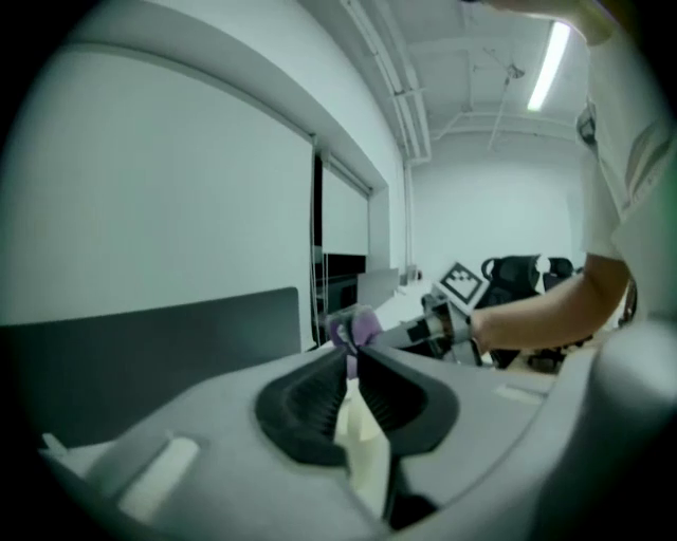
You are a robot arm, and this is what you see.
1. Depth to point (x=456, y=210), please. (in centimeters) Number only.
209.9
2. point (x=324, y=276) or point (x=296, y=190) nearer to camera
point (x=296, y=190)
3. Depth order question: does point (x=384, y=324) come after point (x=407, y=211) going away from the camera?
no
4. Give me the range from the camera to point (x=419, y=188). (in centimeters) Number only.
233.7
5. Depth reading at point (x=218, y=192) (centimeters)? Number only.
39.1
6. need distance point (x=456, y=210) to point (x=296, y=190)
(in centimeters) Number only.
247.4
